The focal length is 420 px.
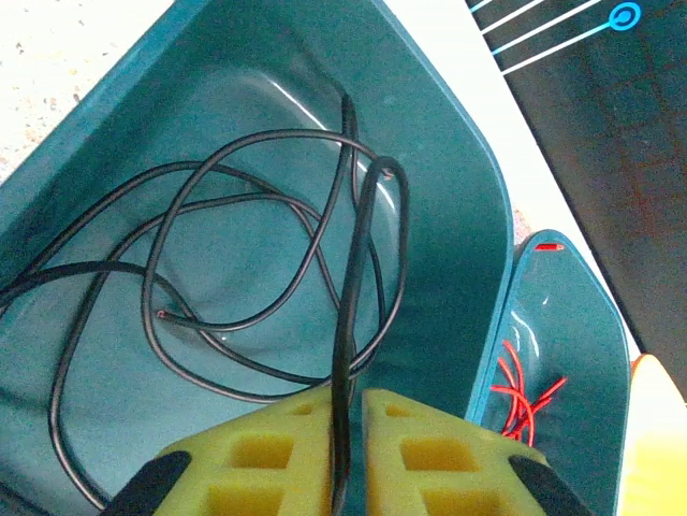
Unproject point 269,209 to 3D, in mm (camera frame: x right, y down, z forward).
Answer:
(-33, -21, 186)

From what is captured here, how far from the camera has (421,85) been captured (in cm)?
17.3

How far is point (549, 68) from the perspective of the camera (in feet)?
1.05

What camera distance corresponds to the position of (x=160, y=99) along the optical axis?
5.44 inches

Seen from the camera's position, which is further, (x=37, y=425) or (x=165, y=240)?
(x=165, y=240)

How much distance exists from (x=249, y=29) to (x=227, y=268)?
0.298 ft

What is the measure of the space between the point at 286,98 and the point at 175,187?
6.6cm

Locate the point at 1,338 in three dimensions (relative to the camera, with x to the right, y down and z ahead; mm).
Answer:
(-101, 24, 122)

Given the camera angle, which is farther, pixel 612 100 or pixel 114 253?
pixel 612 100

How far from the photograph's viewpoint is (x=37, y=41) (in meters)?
0.14

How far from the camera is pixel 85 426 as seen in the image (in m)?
0.14

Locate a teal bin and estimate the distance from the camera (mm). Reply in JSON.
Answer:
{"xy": [456, 247], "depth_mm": 212}

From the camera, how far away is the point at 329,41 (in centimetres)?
16.4

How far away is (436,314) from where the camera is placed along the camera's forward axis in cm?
20.1

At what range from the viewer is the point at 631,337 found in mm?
489

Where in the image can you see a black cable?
(345, 323)

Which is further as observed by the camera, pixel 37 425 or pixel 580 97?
pixel 580 97

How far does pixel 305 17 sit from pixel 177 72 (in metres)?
0.05

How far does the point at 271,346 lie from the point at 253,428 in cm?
11.2
